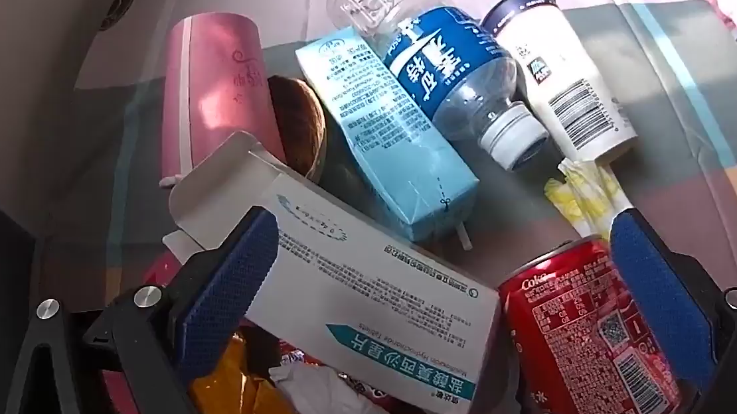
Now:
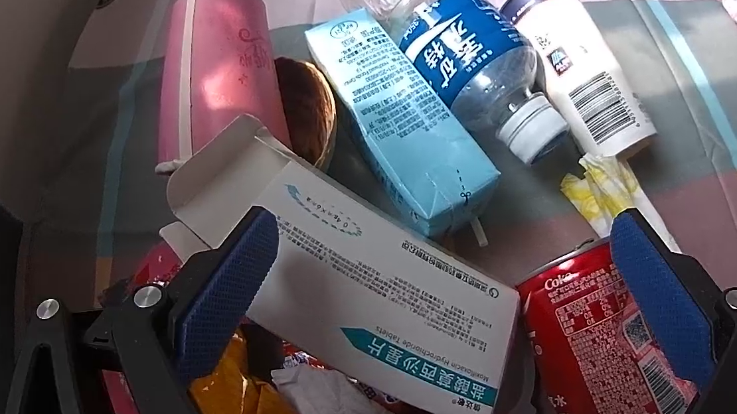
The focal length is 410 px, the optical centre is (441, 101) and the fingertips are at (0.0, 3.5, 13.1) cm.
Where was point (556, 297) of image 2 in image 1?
[532, 297]
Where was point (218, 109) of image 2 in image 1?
[215, 127]
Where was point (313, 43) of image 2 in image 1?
[303, 61]
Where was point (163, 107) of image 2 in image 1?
[165, 126]
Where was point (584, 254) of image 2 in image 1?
[560, 255]
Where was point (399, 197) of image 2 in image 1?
[385, 205]
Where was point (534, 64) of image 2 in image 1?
[514, 74]
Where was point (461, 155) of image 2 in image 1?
[441, 164]
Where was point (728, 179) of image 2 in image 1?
[715, 179]
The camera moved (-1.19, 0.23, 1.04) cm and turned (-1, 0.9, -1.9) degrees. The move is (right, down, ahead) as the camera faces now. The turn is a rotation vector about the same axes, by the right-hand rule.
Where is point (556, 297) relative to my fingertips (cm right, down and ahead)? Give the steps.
In image 1: (532, 297)
Lens distortion: noticeable, but triangulation still works here
With the camera's turn undone = (532, 297) rotated by (1, -0.9, 1.9) degrees = (518, 290)
Shift in x = 518 - 556 = -38 px
Pixels from centre = 518 - 441 = 77 px
Depth = (focal length · move right - pixels from centre · move ahead) / shift = (410 · (-1.19) - 77 · 1.04) / (-38) = (-487.9 - 80.08) / (-38) = -567.98 / (-38) = 14.9 cm
Right of the camera ≈ 4.7 cm
Down from the camera ≈ 8.0 cm
Offset = (right, down, depth) - fingertips = (4.7, 8.0, 14.9) - (0.0, 3.5, 13.1) = (4.7, 4.5, 1.8) cm
Would closing now pinch that exact spot? no
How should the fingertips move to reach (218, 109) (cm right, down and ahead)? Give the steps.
In image 1: (215, 127)
Lens distortion: too large to triangulate
Depth by eye ≈ 15.5 cm
Right of the camera ≈ -9.5 cm
Down from the camera ≈ 0.4 cm
Offset = (right, down, depth) - fingertips = (-9.5, 0.4, 15.5) - (0.0, 3.5, 13.1) = (-9.5, -3.1, 2.4) cm
Would closing now pinch that exact spot? no
